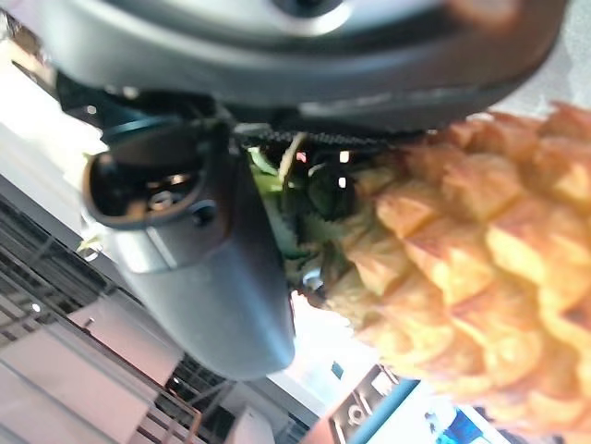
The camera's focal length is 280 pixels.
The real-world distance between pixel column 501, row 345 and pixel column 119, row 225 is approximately 4 in.
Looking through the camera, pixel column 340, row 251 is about 4 in away.
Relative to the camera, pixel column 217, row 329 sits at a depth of 3 in.
